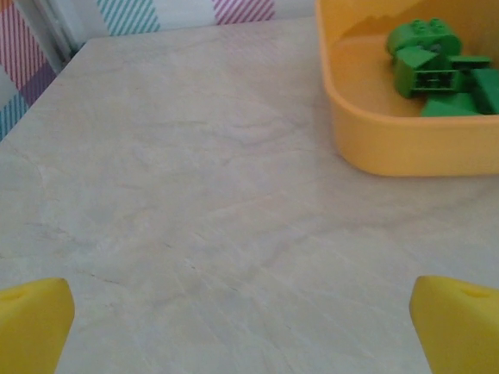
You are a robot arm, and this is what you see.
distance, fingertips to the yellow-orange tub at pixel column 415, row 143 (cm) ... 17.4
